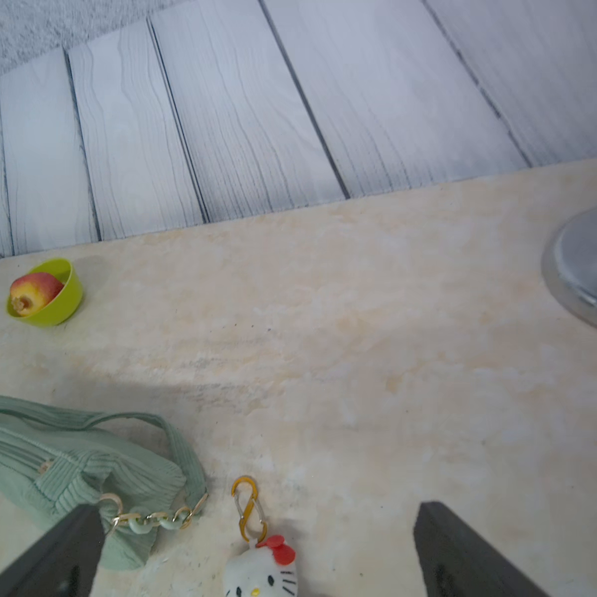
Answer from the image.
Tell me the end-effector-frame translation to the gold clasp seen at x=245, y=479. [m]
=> Left 0.014 m; down 0.172 m; forward 0.147 m.
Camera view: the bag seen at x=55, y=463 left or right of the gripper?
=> Left.
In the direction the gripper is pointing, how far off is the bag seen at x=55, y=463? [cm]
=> Approx. 9.5 cm.
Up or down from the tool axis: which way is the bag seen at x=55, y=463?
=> Down.
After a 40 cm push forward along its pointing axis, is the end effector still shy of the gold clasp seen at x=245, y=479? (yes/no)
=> No.
